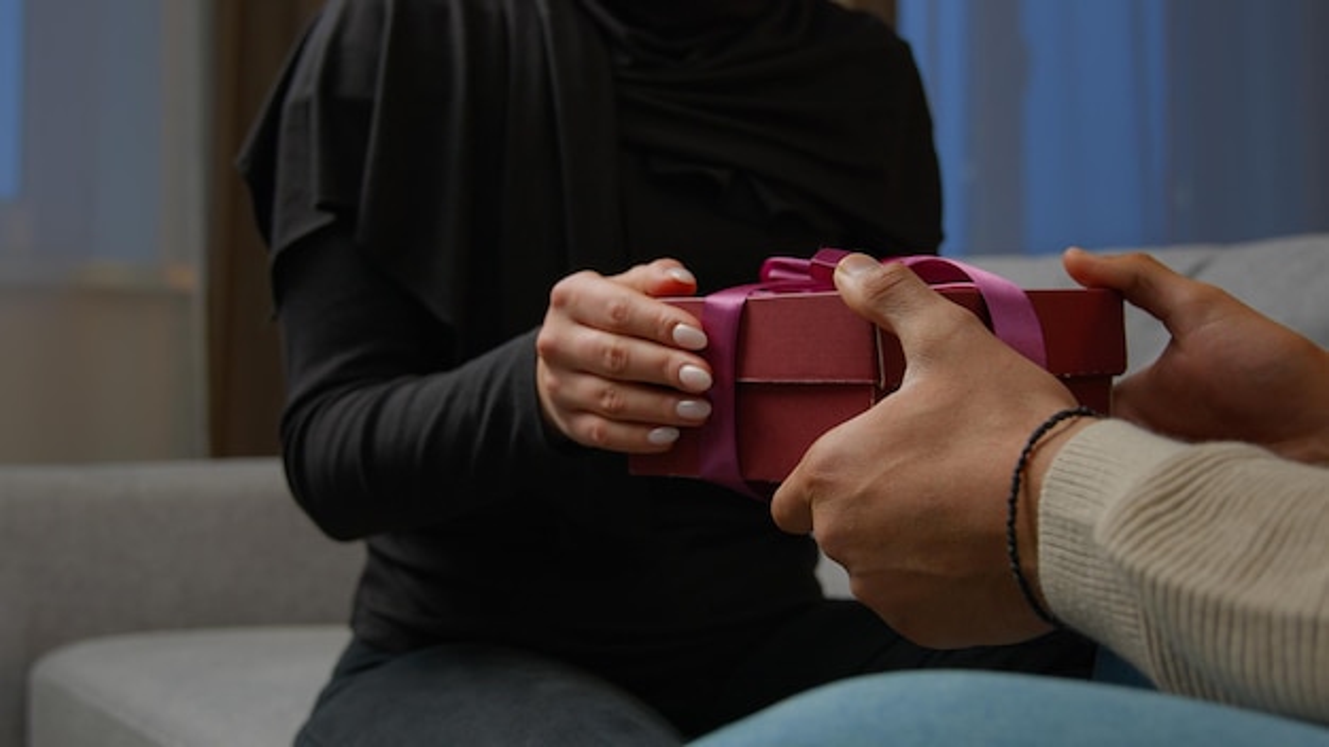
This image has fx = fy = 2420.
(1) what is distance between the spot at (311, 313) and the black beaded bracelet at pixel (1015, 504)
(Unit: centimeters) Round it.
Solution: 52 cm
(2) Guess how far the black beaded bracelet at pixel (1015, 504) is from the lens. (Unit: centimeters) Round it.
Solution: 86 cm
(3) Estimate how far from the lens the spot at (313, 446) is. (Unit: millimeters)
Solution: 1241 mm
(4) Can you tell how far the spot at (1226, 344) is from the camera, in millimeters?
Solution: 1083 mm
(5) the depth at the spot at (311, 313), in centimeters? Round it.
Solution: 127 cm
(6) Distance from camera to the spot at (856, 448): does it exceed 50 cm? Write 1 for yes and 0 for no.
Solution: 1
